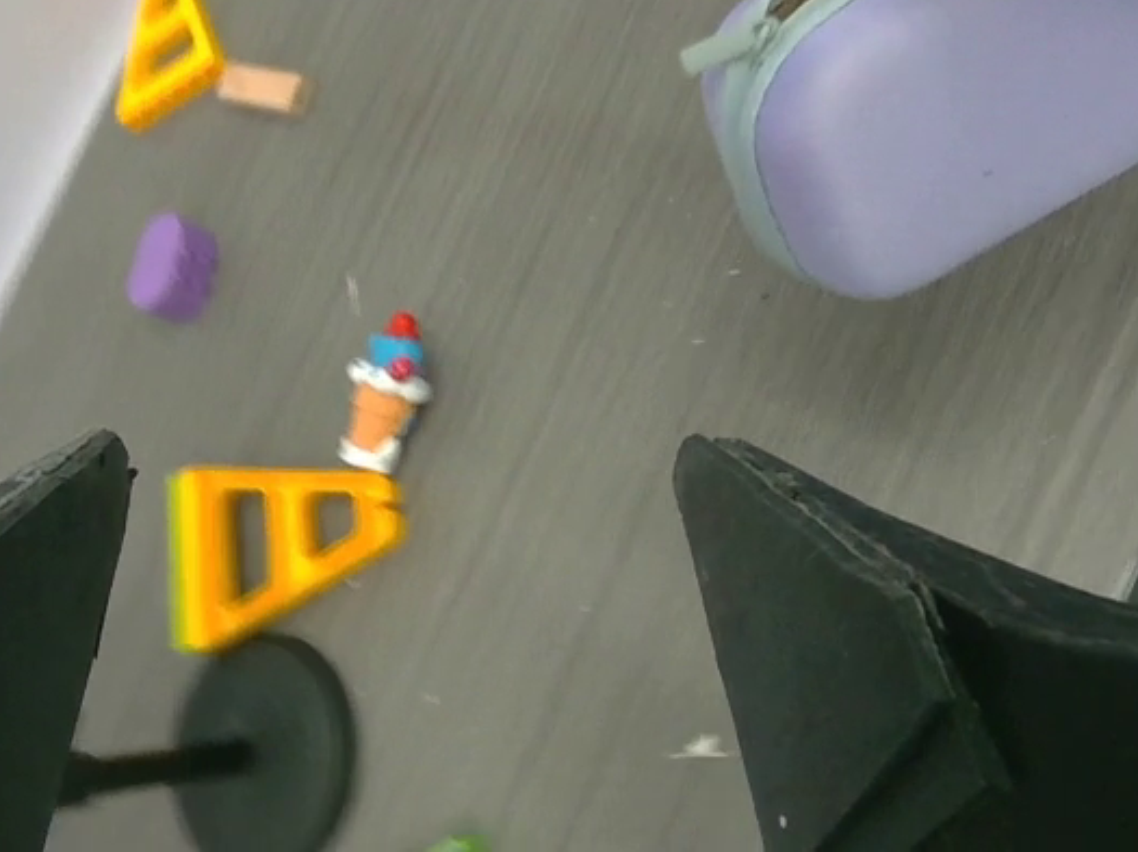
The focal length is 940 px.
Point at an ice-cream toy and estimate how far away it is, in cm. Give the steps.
Position in the image: (384, 373)
Opposite edges: (379, 470), (396, 315)
Apparent span = √((396 - 379)² + (470 - 315)²) = 156 px
Actual span ≈ 7.7 cm
Distance = focal length · actual span / apparent span = 940 · 7.7 / 156 = 46.4 cm
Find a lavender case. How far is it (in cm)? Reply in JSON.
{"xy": [998, 44], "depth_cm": 18.0}
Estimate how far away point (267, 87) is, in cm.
60.1
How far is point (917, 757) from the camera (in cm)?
8.0
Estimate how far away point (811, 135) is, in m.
0.187
